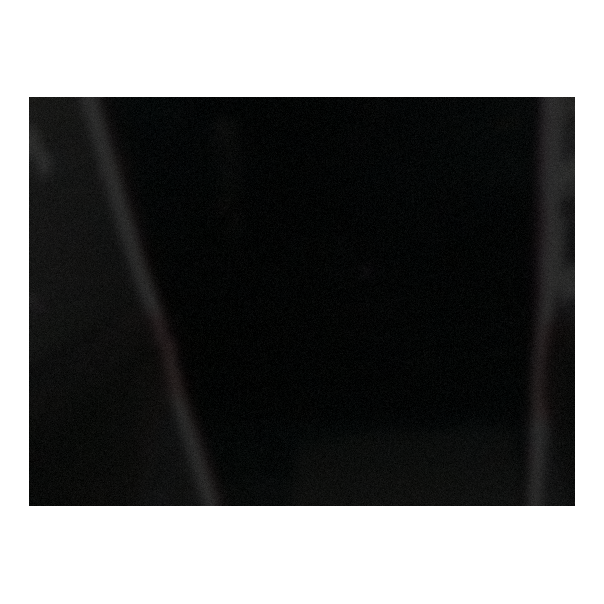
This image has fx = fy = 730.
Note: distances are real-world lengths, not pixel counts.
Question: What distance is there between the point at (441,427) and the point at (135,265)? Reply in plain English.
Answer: The segment joining the point at (441,427) and the point at (135,265) has a length of 3 inches.

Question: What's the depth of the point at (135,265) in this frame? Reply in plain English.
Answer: The distance from the camera to the point at (135,265) is 5 inches.

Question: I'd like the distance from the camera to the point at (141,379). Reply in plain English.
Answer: From the viewpoint of this photo, the point at (141,379) is 5 inches away.

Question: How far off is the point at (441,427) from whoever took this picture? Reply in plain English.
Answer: Measured from the camera, the point at (441,427) is 6 inches away.

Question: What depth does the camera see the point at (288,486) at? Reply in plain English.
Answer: The distance between the lens and the point at (288,486) is 7 inches.

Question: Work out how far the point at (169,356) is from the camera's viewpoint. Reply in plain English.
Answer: In camera coordinates, the point at (169,356) has a depth of 6 inches.

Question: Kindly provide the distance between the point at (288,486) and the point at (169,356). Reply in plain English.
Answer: The point at (288,486) and the point at (169,356) are 2 inches apart.

